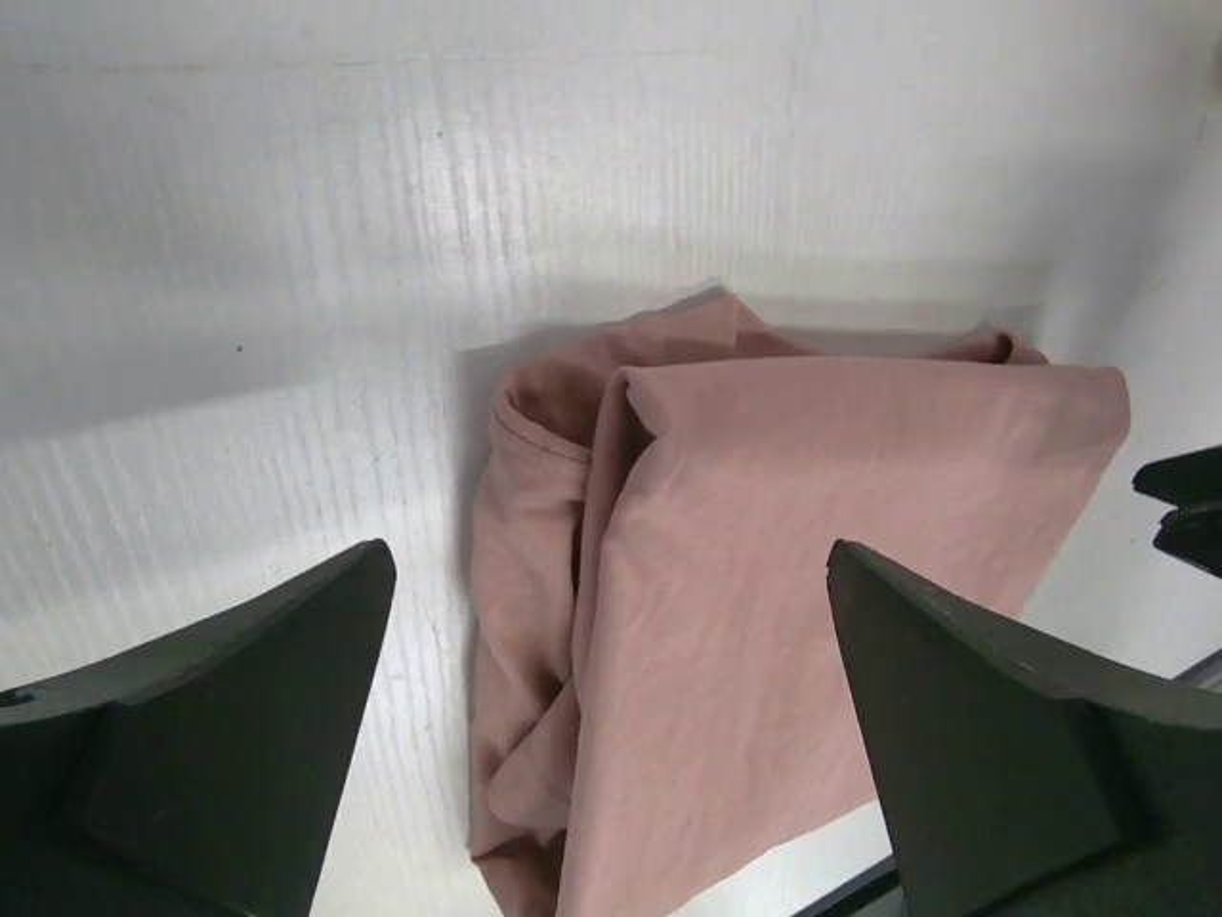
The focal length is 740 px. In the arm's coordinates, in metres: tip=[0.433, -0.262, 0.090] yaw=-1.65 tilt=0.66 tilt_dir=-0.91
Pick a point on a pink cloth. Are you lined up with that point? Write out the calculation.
Pink cloth: pixel (684, 459)
Where the gripper would land if lowered vertically: (488, 458)
Offset right in the picture ≈ 0.038 m
Offset up in the picture ≈ 0.005 m
Picture right, in the arm's axes = (cos(yaw), sin(yaw)) = (cos(-1.65), sin(-1.65)) = (-0.079, -0.997)
Picture up, in the arm's axes = (-sin(yaw), cos(yaw)) = (0.997, -0.079)
Move = offset right · picture right + offset up · picture up = 0.038 · (-0.079, -0.997) + 0.005 · (0.997, -0.079) = (0.002, -0.038) m
Target = tip + move = (0.433, -0.262) + (0.002, -0.038) = (0.435, -0.300) m
Length of the move = √(0.002² + (-0.038)²) = 0.038 m
Lined up (within 0.02 m)? 0.038 ≥ 0.02, so no
